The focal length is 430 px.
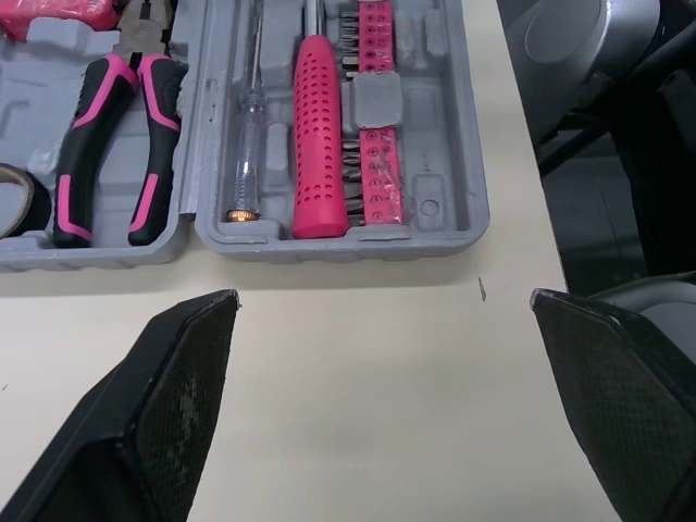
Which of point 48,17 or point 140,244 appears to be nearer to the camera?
point 140,244

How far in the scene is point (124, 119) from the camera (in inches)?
8.18

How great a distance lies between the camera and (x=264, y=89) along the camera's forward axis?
0.685 feet

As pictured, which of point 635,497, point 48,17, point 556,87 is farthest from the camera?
point 556,87

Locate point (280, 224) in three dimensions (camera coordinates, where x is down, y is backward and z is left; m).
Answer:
(-0.015, -0.181, 0.030)

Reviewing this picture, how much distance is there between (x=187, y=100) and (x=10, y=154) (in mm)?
90

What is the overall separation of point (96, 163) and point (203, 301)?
152mm

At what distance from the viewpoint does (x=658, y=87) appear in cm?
26.0

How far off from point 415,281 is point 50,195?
172 mm

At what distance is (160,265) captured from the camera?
0.19 m

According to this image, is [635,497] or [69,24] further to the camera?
[69,24]

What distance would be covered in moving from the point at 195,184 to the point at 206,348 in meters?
0.12

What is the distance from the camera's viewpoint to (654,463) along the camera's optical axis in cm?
6.3

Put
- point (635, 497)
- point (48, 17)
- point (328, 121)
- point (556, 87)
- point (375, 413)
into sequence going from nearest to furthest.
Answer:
1. point (635, 497)
2. point (375, 413)
3. point (328, 121)
4. point (48, 17)
5. point (556, 87)

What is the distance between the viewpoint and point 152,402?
0.06 m

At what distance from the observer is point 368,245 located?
0.17 m

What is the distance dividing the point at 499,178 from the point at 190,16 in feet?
0.59

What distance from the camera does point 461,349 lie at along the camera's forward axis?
0.17 metres

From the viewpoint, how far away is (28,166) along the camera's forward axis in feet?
0.65

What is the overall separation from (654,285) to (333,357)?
20.1 centimetres

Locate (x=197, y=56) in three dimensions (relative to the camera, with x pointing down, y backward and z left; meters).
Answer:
(-0.101, -0.210, 0.076)

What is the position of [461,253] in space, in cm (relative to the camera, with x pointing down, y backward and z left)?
(-0.3, -18.6, -4.8)

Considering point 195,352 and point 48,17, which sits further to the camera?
point 48,17
